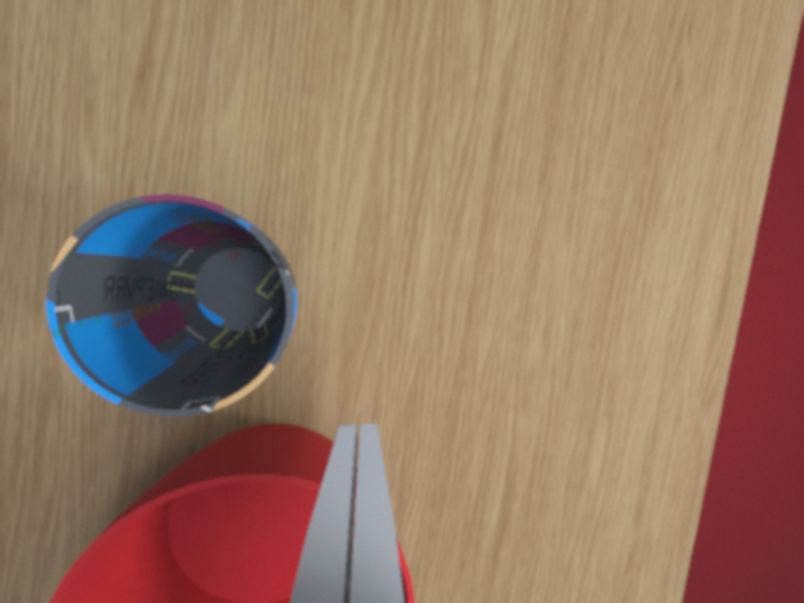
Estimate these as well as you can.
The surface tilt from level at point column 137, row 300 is 84°.
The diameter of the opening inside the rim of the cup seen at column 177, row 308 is 9.0 cm.
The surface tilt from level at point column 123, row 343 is 87°.
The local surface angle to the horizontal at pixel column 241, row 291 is 0°.
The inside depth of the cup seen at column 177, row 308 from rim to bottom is 12.4 cm.
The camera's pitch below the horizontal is 77°.
